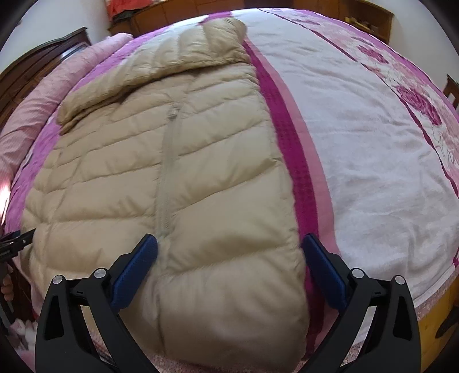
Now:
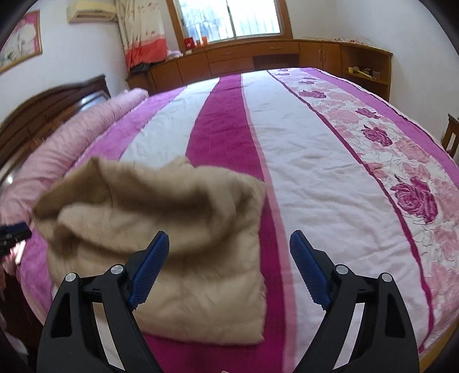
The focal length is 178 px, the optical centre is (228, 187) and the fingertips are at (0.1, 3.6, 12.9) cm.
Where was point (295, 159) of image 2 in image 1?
[291, 48]
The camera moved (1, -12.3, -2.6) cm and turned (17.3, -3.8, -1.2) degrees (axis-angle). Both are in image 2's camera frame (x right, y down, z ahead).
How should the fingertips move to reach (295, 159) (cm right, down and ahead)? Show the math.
In image 1: (291, 48)
Lens distortion: too large to triangulate
Depth by eye ≈ 33.3 cm
Right of the camera ≈ 13.5 cm
Down from the camera ≈ -5.7 cm
Offset = (right, down, depth) - fingertips = (13.5, -5.7, 33.3) - (0.1, 3.6, 12.9) = (13.4, -9.3, 20.4) cm
Is that point where the fingertips would close? no
